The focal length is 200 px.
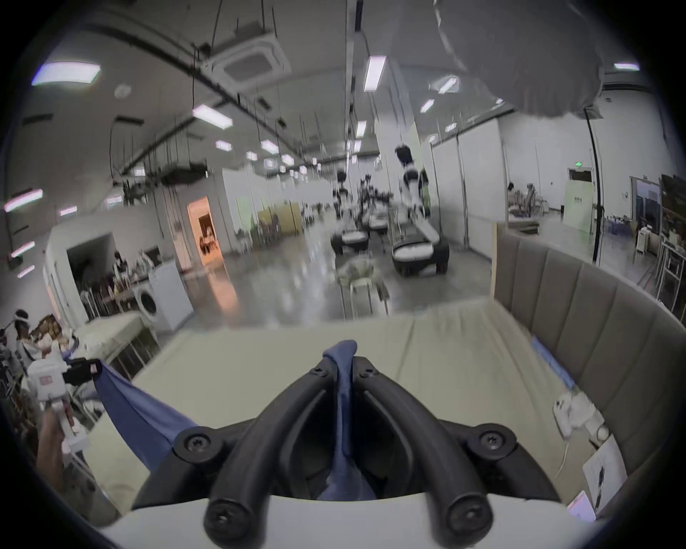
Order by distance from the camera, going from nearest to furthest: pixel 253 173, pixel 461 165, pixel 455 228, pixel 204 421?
pixel 204 421 < pixel 461 165 < pixel 455 228 < pixel 253 173

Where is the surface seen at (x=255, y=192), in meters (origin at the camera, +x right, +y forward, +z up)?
(-3.473, 7.185, 3.269)

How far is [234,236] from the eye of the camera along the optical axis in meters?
6.563

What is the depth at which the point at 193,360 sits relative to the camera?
2.740 feet

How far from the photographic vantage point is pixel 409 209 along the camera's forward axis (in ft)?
7.386

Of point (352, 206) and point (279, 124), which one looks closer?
point (352, 206)

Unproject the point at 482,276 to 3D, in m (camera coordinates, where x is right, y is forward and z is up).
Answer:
(1.663, 2.054, -0.018)

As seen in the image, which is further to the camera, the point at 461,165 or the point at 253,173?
the point at 253,173

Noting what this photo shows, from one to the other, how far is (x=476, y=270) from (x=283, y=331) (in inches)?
94.20

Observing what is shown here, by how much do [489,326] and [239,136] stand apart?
30.628ft

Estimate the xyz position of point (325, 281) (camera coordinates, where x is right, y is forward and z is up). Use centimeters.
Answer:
(-25.3, 298.6, -9.1)

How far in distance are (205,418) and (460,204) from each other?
3760 mm

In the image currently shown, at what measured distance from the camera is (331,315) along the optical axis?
2.071 m

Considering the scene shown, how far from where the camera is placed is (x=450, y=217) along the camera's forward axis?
3336 mm

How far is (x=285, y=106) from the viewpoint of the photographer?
221.06 inches

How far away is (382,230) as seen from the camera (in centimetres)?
482.4

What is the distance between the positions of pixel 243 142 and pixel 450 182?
773.8cm

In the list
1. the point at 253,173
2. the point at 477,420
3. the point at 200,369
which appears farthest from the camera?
the point at 253,173

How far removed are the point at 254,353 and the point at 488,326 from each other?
1072 mm

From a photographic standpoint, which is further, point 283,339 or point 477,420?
point 283,339

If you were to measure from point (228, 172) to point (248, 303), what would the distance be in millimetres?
6024

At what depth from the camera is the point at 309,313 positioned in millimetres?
2189

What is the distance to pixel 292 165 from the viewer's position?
7029 millimetres
